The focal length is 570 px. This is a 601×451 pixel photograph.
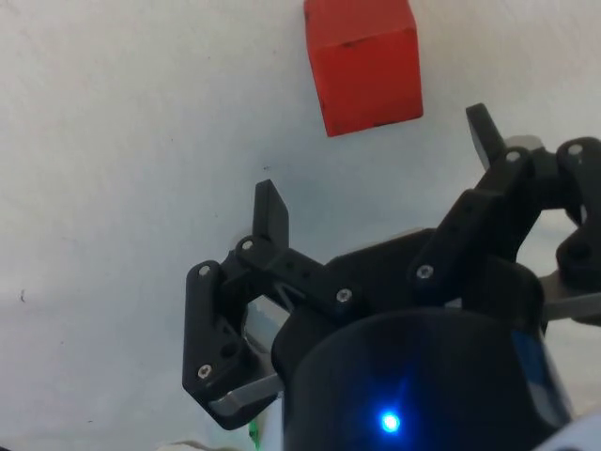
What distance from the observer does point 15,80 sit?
313mm

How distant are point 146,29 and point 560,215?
30.0 centimetres

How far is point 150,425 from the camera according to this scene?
0.609 metres

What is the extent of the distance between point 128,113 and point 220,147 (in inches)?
2.22

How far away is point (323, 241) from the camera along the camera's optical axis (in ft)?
1.364

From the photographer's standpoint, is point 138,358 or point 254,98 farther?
point 138,358

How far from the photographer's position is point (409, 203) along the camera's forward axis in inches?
15.48

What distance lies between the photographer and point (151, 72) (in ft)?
1.029

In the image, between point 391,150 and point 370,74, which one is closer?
point 370,74

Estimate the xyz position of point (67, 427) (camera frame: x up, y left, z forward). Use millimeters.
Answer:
(-201, 247, 605)

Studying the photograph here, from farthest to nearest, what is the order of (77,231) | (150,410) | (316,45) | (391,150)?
(150,410)
(77,231)
(391,150)
(316,45)

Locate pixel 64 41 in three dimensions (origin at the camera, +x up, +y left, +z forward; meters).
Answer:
(0.101, 0.123, 0.299)

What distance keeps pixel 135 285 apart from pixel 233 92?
0.624 feet

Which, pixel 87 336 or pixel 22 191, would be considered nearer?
pixel 22 191

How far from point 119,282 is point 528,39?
12.75 inches

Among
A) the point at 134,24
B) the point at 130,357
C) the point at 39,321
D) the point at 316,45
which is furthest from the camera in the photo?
the point at 130,357

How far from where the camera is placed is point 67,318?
468 millimetres

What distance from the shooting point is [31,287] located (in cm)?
43.9

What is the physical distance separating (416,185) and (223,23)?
16.3 cm

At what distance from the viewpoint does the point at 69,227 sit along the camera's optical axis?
0.395 metres

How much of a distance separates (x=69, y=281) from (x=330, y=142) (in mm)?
229

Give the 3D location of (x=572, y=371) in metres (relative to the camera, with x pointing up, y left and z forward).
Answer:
(-0.135, -0.268, 0.571)

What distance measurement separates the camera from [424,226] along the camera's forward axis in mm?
410
